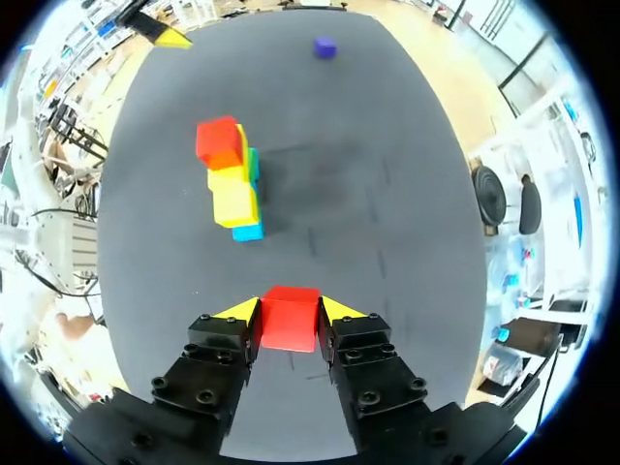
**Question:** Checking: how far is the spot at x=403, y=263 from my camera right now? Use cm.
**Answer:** 23.5

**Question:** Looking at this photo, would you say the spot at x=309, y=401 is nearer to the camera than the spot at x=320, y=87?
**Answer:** yes

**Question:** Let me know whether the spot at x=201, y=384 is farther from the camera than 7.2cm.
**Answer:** no

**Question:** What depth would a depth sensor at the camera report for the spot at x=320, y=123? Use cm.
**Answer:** 26.2

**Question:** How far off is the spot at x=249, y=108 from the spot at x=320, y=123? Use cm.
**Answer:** 10.9

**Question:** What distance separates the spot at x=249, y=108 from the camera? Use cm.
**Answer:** 26.7

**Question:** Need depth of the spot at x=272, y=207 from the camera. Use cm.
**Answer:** 24.6

